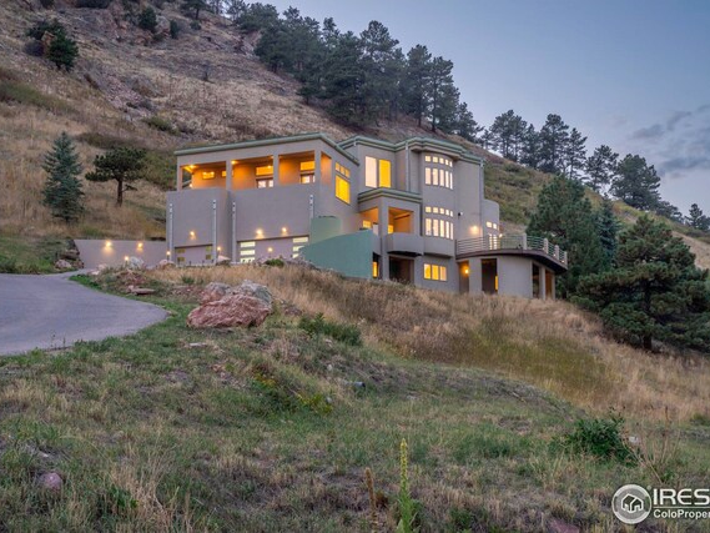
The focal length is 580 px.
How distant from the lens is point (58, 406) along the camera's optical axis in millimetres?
6652

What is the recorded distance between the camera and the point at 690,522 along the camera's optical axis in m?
4.98

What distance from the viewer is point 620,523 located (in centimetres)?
481

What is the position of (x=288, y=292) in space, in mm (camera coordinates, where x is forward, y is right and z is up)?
(20170, -2274, -901)

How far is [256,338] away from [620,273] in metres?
25.3

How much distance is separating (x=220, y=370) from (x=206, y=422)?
2.25 metres

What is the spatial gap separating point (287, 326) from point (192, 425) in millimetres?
7162

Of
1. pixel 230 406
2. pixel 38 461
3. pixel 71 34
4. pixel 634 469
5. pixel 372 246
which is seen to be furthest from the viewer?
pixel 71 34

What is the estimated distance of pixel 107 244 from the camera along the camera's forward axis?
110ft

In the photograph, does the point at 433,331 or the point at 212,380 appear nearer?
the point at 212,380

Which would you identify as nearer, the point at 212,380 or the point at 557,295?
the point at 212,380

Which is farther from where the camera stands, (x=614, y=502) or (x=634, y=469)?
(x=634, y=469)

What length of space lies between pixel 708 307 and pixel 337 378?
2830 centimetres

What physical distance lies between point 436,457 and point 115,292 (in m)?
16.6

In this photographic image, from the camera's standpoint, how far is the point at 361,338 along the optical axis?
1593 cm

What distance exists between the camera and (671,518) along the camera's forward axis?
5.01 metres

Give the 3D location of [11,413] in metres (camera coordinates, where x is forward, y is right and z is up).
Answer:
(6.25, -3.63, -1.56)

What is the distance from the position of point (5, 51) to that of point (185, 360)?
7145 centimetres

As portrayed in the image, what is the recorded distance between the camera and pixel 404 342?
1902 centimetres

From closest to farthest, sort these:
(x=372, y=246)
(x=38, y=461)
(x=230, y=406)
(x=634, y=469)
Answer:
(x=38, y=461) < (x=634, y=469) < (x=230, y=406) < (x=372, y=246)

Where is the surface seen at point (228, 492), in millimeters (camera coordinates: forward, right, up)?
(4973, -1067, -1913)

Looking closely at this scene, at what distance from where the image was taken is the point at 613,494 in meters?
5.44

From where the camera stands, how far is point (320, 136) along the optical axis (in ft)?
111
